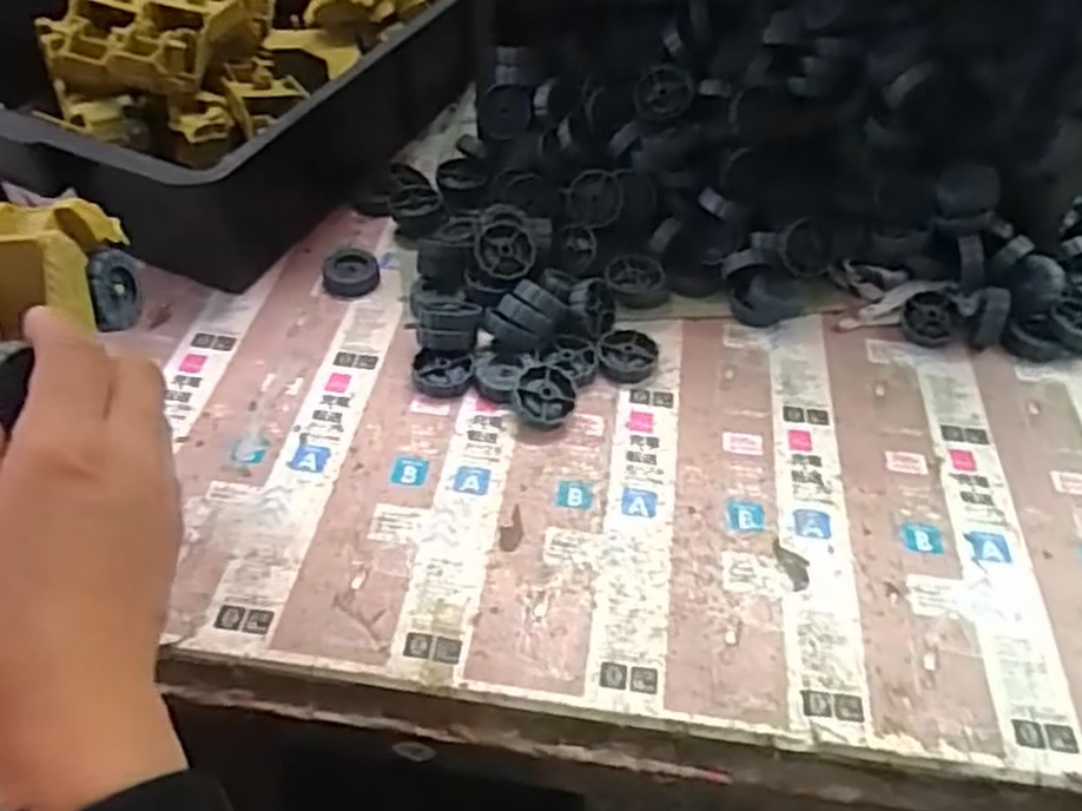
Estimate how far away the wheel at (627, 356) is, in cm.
56.2
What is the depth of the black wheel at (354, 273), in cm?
61.6
